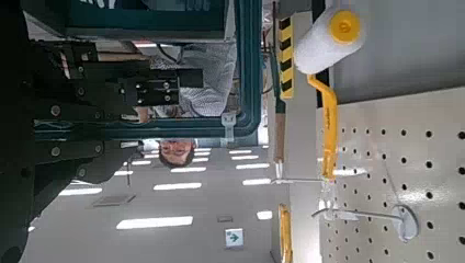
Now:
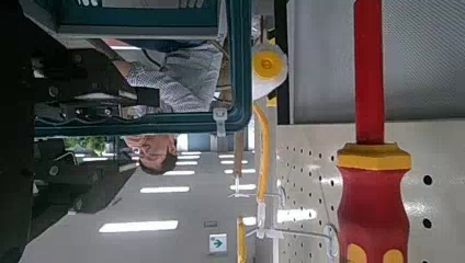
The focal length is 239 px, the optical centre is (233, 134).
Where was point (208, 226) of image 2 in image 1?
[224, 221]
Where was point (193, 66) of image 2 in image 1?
[210, 58]
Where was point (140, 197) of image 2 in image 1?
[154, 195]
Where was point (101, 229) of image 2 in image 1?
[118, 225]
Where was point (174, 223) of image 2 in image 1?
[189, 218]
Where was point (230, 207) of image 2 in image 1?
[245, 202]
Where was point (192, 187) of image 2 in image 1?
[204, 184]
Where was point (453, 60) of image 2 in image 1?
out of view
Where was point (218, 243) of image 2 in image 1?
[235, 238]
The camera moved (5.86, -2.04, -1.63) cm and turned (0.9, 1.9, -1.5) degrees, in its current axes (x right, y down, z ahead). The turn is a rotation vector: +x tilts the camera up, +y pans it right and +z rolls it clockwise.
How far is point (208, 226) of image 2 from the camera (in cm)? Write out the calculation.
Match in image 1: (224, 221)
Lens distortion: small
Without the rotation = (224, 221) rotated by (-0.9, -1.9, 1.5) degrees = (214, 225)
Shift in x = 214 - 208 = 6 px, too small to triangulate
Depth by eye ≈ 320.5 cm
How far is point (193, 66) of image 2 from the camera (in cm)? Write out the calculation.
Match in image 1: (210, 58)
Lens distortion: small
Without the rotation = (210, 58) rotated by (-0.9, -1.9, 1.5) degrees = (204, 61)
Shift in x = 204 - 193 = 11 px
Pixels from centre = 204 - 233 = -29 px
Depth = (focal length * move right - pixels from centre * move ahead) / shift = (239 * 5.86 - (-29) * (-1.63)) / 11 = (1400.54 - 47.27) / 11 = 1353.27 / 11 = 123.0 cm
